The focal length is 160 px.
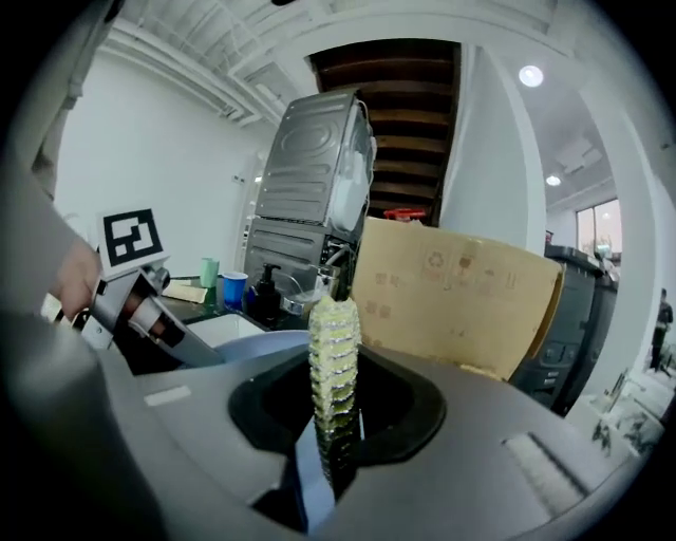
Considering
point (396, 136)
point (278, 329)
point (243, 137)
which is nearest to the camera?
point (278, 329)

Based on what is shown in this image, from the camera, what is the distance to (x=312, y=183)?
2.305 ft

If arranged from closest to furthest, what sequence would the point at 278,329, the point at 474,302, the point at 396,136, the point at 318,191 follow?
the point at 474,302
the point at 278,329
the point at 318,191
the point at 396,136

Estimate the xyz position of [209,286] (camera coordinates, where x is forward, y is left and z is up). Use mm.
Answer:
(442, 440, -72)

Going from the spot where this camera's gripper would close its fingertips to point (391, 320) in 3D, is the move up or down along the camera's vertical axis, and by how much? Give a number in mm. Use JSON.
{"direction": "down", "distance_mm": 76}

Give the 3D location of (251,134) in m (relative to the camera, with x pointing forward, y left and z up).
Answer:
(1.857, 1.379, 2.014)

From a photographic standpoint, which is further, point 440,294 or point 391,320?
point 391,320

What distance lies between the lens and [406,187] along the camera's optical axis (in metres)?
1.802

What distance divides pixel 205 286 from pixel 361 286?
0.503m

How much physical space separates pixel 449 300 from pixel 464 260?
9.0 cm

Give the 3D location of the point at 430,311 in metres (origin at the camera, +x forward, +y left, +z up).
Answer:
(0.316, -0.195, -0.101)

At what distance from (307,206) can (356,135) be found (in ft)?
1.622

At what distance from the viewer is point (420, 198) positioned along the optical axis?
182.3cm

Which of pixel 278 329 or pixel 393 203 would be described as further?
pixel 393 203

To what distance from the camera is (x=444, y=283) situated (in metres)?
0.301

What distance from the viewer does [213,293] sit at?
1.368ft

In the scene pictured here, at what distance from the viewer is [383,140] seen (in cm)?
141.2

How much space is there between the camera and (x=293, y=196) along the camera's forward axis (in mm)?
737

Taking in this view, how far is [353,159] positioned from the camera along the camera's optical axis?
29.82 inches

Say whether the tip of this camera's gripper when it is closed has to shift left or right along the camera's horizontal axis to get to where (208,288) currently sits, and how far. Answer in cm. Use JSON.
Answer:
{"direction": "left", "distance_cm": 42.7}

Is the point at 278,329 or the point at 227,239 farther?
the point at 227,239

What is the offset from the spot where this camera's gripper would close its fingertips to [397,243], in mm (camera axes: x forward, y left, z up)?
(224, -128, 100)

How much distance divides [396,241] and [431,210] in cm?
201.6

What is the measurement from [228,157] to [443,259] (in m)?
2.706

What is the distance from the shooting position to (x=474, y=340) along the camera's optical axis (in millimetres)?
282

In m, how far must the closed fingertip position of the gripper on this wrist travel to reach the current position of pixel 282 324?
0.318

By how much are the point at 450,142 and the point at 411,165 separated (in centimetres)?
50.2
